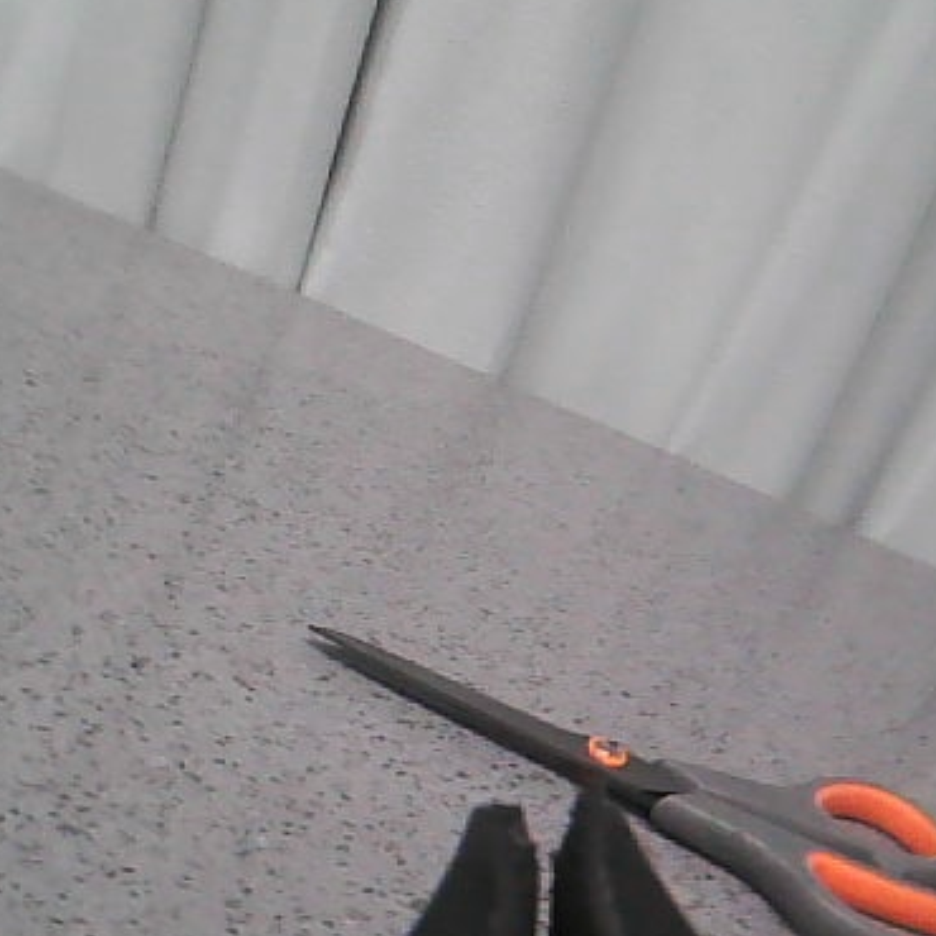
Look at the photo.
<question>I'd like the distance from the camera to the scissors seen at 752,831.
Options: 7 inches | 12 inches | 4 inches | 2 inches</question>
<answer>12 inches</answer>
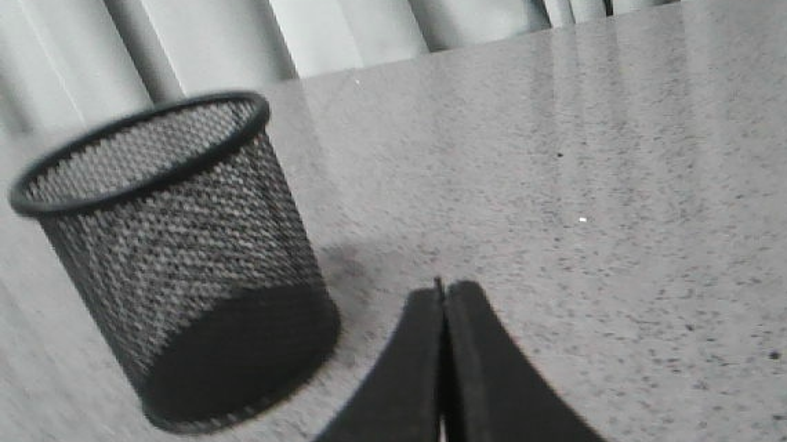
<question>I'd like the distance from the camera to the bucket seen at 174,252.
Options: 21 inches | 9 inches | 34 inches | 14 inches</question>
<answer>9 inches</answer>
